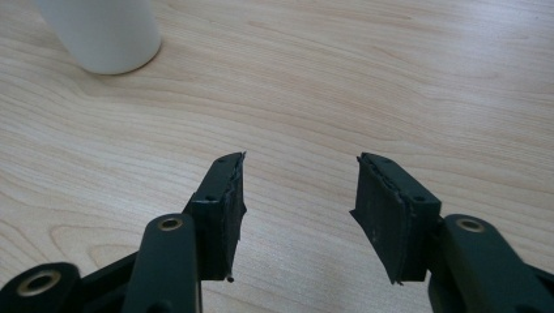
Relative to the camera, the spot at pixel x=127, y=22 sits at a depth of 20.2 cm.
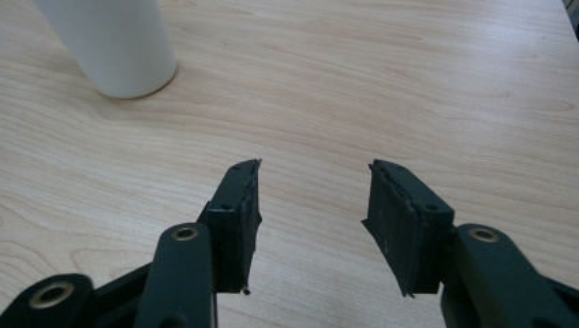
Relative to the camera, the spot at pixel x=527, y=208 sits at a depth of 16.9 cm.
